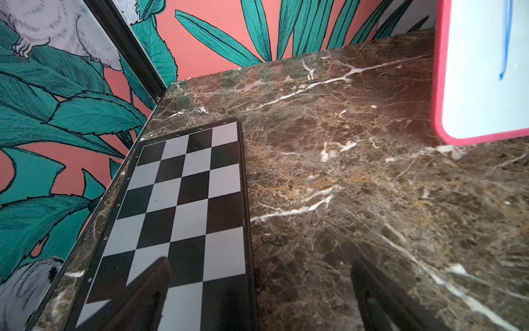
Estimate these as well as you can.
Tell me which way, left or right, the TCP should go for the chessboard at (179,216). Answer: Left
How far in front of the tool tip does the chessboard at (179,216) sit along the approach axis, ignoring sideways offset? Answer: 6.7 centimeters
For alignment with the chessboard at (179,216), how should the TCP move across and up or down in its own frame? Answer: Left by 7.4 centimeters / down by 3.1 centimeters
